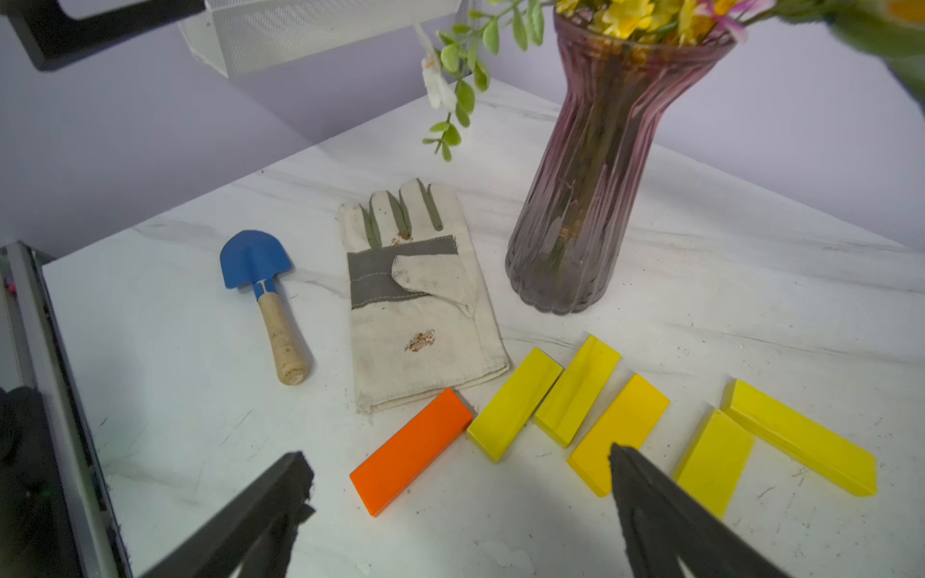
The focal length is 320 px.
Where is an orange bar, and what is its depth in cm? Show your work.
Position in the image: (410, 450)
Edge pixels: (395, 433), (427, 466)
Size in pixels = sqrt((427 - 395)**2 + (466 - 433)**2) = 46 px
Real size ~ 3.1 cm
Depth = focal length * real size / size in pixels = 320 * 3.1 / 46 = 21.6 cm
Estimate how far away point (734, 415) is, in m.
0.26
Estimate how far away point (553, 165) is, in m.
0.24
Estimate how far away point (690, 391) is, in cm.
27.9
